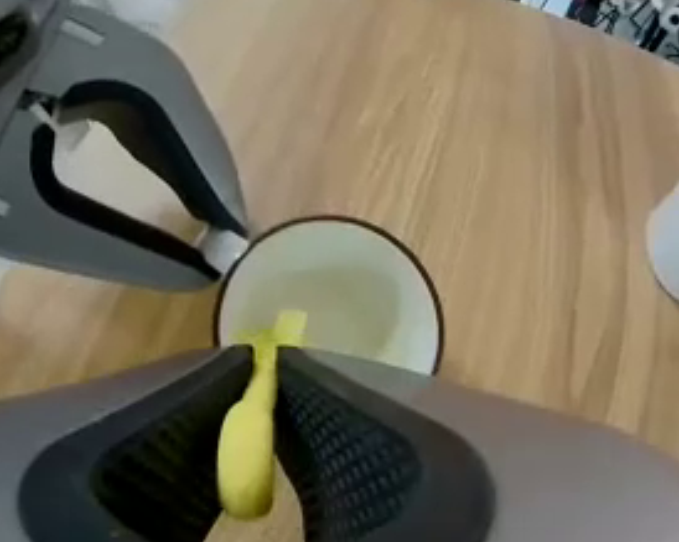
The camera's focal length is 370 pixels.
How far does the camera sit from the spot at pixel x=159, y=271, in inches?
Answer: 5.4 inches
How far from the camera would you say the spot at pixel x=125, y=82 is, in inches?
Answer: 4.2 inches
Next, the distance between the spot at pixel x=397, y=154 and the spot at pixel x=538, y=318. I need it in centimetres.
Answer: 13.9 centimetres
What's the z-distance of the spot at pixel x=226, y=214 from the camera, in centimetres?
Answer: 15.0 centimetres
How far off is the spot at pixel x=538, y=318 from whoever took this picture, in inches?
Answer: 9.2 inches
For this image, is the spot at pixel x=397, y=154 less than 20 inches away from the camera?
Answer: yep
